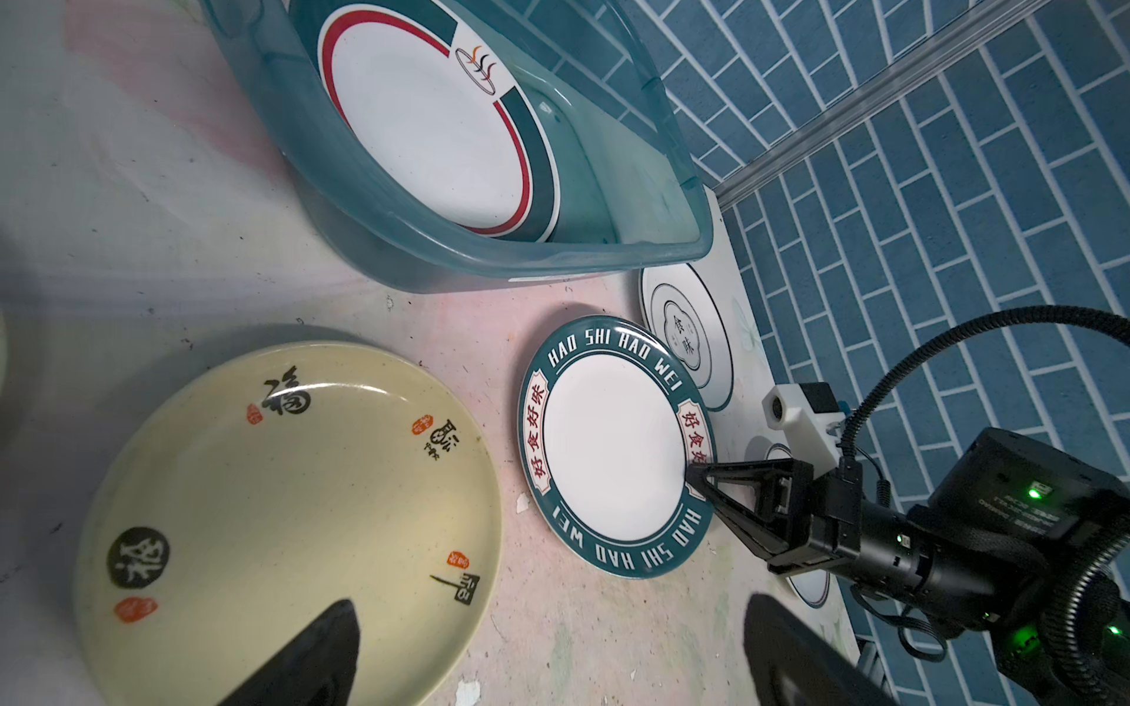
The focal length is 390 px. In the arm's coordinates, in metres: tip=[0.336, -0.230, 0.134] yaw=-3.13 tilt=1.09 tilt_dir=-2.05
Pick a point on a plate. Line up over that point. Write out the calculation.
Plate: pixel (614, 425)
Where the gripper would land: (369, 589)
Error right in the picture ~ 0.168 m
Error up in the picture ~ 0.106 m
Picture right, in the arm's axes = (cos(yaw), sin(yaw)) = (cos(-3.13), sin(-3.13)) = (-1.000, -0.012)
Picture up, in the arm's axes = (-sin(yaw), cos(yaw)) = (0.012, -1.000)
Move = error right * picture right + error up * picture up = 0.168 * (-1.000, -0.012) + 0.106 * (0.012, -1.000) = (-0.167, -0.108) m
Goal = tip + move = (0.336, -0.230) + (-0.167, -0.108) = (0.169, -0.338) m
Distance to move = sqrt((-0.167)**2 + (-0.108)**2) = 0.199 m
Lined up before moving (within 0.02 m)? 0.199 >= 0.02, so no
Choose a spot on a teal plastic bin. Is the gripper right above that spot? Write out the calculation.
Teal plastic bin: pixel (574, 224)
Where the gripper would land: (369, 589)
Error right in the picture ~ 0.134 m
Error up in the picture ~ 0.285 m
Picture right, in the arm's axes = (cos(yaw), sin(yaw)) = (cos(-3.13), sin(-3.13)) = (-1.000, -0.012)
Picture up, in the arm's axes = (-sin(yaw), cos(yaw)) = (0.012, -1.000)
Move = error right * picture right + error up * picture up = 0.134 * (-1.000, -0.012) + 0.285 * (0.012, -1.000) = (-0.131, -0.287) m
Goal = tip + move = (0.336, -0.230) + (-0.131, -0.287) = (0.205, -0.517) m
Distance to move = sqrt((-0.131)**2 + (-0.287)**2) = 0.315 m
Lined up (within 0.02 m)? 0.315 >= 0.02, so no
